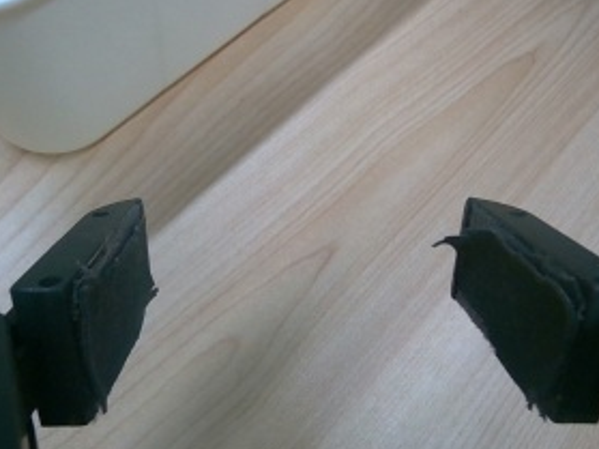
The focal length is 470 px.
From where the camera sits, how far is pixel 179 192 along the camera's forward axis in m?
0.172

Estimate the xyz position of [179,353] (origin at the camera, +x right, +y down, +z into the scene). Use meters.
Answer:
(-0.040, 0.043, 0.151)

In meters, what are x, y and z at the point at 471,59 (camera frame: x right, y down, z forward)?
(0.078, -0.076, 0.220)

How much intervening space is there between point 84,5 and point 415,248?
0.134 meters

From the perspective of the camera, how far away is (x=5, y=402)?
0.175ft

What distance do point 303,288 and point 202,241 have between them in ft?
0.131

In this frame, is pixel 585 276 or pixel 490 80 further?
pixel 490 80

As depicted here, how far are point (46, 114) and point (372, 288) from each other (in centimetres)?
12.4

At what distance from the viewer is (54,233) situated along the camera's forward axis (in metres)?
0.159

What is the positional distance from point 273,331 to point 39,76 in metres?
0.106

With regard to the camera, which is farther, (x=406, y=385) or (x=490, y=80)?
(x=490, y=80)

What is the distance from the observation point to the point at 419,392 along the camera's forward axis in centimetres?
16.0

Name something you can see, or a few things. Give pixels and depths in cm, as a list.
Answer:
- box (61,61): 12.5 cm

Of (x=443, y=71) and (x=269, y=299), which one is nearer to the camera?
(x=269, y=299)

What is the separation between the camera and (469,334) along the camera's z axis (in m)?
0.171

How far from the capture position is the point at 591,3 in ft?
0.812

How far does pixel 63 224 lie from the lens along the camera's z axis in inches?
6.30

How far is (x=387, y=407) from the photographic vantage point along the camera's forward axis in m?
0.156
